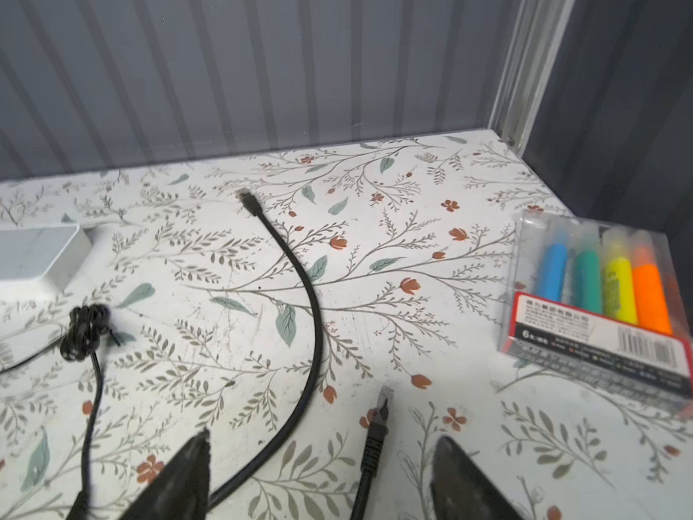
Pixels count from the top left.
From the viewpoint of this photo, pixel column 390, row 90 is 43.4 centimetres away.
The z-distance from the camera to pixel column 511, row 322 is 22.5 centimetres.
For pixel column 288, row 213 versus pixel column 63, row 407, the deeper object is pixel column 288, row 213.
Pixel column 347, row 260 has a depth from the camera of 29.0 centimetres.
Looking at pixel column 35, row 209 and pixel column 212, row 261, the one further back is pixel column 35, row 209.
